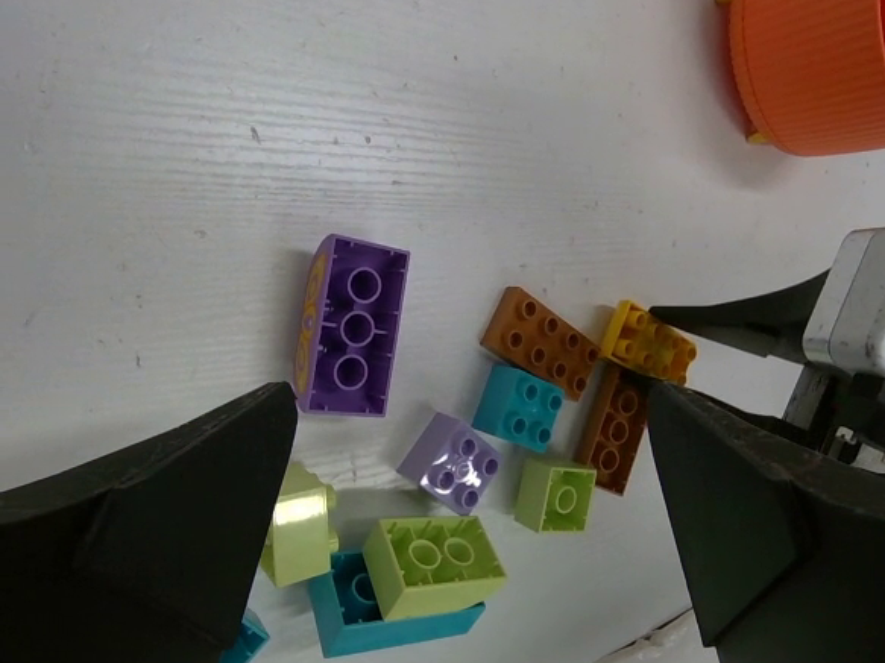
Query: does the gripper need to shift right to line up with the purple brick at pixel (355, 282)
A. No
B. Yes
Result: A
Query: What's the remaining forward stroke to the purple brick at pixel (355, 282)?
A. 41 millimeters
B. 13 millimeters
C. 23 millimeters
D. 72 millimeters
Result: D
